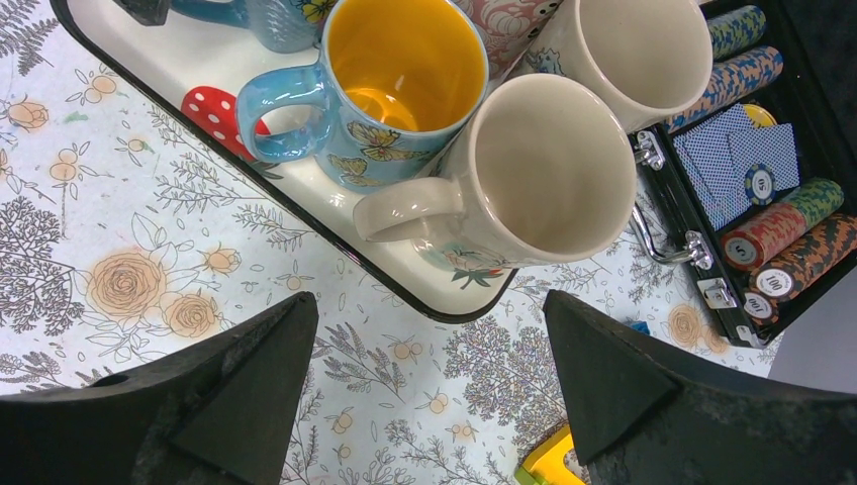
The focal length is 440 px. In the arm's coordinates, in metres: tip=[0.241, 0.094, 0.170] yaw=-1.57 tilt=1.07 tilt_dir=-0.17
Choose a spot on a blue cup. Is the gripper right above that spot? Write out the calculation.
Blue cup: pixel (394, 85)
Where the gripper would land: (360, 311)
Error right in the picture ≈ 0.014 m
Error up in the picture ≈ 0.154 m
Picture right, in the arm's axes = (cos(yaw), sin(yaw)) = (cos(-1.57), sin(-1.57)) = (0.001, -1.000)
Picture up, in the arm's axes = (-sin(yaw), cos(yaw)) = (1.000, 0.001)
Move = error right × picture right + error up × picture up = 0.014 × (0.001, -1.000) + 0.154 × (1.000, 0.001) = (0.154, -0.014) m
Goal = tip + move = (0.241, 0.094) + (0.154, -0.014) = (0.395, 0.080) m
Length of the move = √(0.154² + (-0.014)²) = 0.155 m
Lined up (within 0.02 m)? 0.155 ≥ 0.02, so no
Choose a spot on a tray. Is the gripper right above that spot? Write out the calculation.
Tray: pixel (180, 56)
Where the gripper would land: (360, 311)
Error right in the picture ≈ -0.127 m
Error up in the picture ≈ 0.167 m
Picture right, in the arm's axes = (cos(yaw), sin(yaw)) = (cos(-1.57), sin(-1.57)) = (0.001, -1.000)
Picture up, in the arm's axes = (-sin(yaw), cos(yaw)) = (1.000, 0.001)
Move = error right × picture right + error up × picture up = -0.127 × (0.001, -1.000) + 0.167 × (1.000, 0.001) = (0.167, 0.127) m
Goal = tip + move = (0.241, 0.094) + (0.167, 0.127) = (0.408, 0.221) m
Length of the move = √(0.167² + 0.127²) = 0.210 m
Lined up (within 0.02 m)? 0.210 ≥ 0.02, so no
